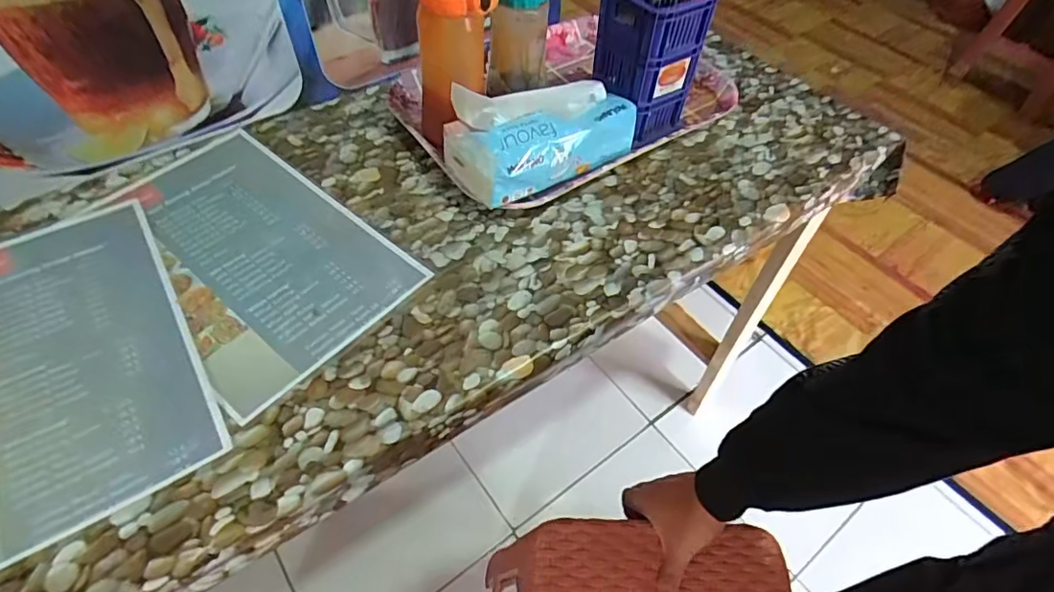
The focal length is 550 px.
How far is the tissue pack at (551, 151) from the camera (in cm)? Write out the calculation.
Opposite edges: (443, 146), (632, 140)
True span ≈ 21.2 cm
Apparent span = √((632 - 443)² + (146 - 140)²) = 189 px
Distance from the camera = focal length · true span / apparent span = 550 · 21.2 / 189 = 61.7 cm
